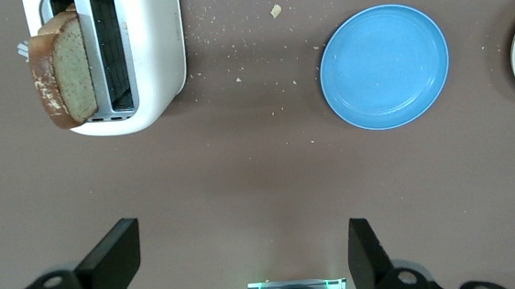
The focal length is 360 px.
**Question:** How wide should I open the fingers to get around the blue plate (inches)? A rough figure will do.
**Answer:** 8 inches wide.

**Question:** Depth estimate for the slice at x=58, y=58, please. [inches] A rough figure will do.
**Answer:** 13 inches from the camera.

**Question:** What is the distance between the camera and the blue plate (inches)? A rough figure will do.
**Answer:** Roughly 22 inches from the viewpoint.

